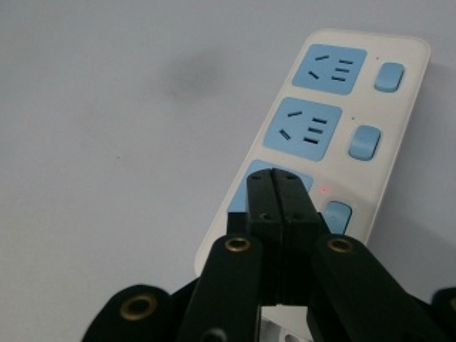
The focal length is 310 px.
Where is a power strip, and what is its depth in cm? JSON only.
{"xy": [331, 134], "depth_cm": 15.6}
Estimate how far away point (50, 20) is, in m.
0.362
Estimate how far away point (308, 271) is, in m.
0.076
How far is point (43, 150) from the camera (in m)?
0.260
